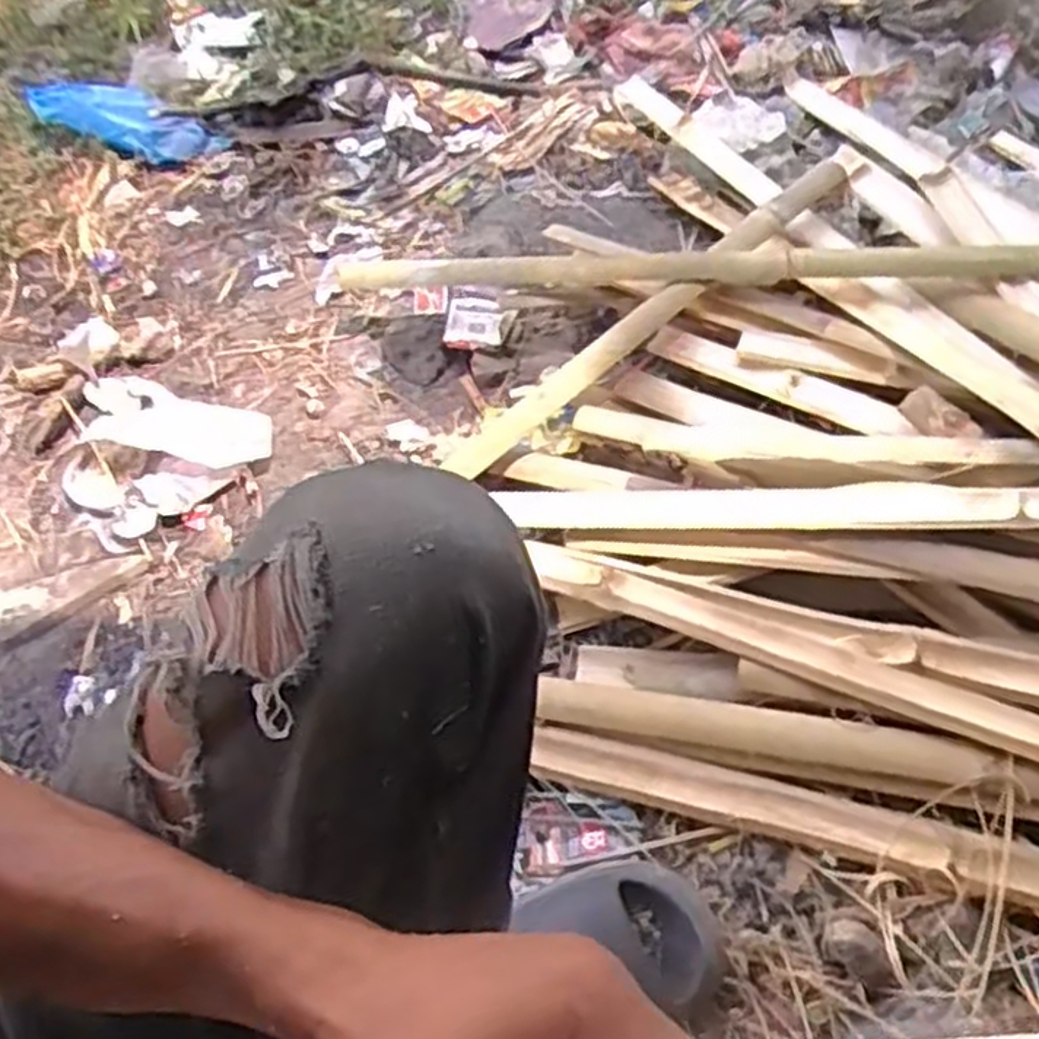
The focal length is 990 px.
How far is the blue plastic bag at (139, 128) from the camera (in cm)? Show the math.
Opposite edges: (36, 85), (214, 153)
Real span ≈ 24.4 cm
Span in the image = √((214 − 36)² + (153 − 85)²) = 191 px
Depth = focal length × real span / span in the image = 990 × 24.4 / 191 = 126.5 cm
